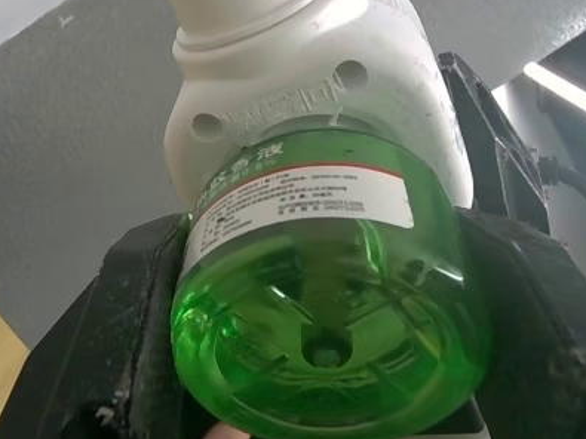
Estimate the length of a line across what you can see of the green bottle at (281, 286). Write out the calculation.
Actual size ≈ 3.7 cm
Endpoints: (177, 286), (471, 286)
Size in pixels = 471 - 177 = 294 px
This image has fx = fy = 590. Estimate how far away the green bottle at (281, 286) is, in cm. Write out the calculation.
Depth = focal length * actual size / size in pixels = 590 * 3.7 / 294 = 7.4 cm
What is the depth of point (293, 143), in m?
0.08
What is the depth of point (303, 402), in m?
0.08
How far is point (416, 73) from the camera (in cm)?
9.2
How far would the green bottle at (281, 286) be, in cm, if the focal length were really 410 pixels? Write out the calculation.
Depth = focal length * actual size / size in pixels = 410 * 3.7 / 294 = 5.2 cm
